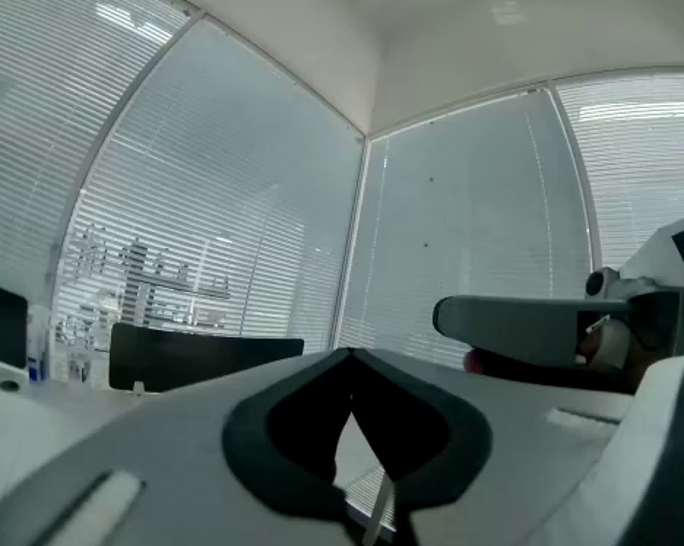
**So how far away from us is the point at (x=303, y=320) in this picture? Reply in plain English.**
Around 42.6 inches.

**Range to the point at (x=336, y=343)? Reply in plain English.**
Maybe 48.2 inches.

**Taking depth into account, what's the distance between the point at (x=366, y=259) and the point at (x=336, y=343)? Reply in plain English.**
Roughly 19.7 inches in a straight line.

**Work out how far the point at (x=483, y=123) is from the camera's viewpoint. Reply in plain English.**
Roughly 32.5 inches from the viewpoint.

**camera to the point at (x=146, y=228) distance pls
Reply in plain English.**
The camera is 23.0 inches from the point at (x=146, y=228).

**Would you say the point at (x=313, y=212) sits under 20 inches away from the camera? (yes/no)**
No

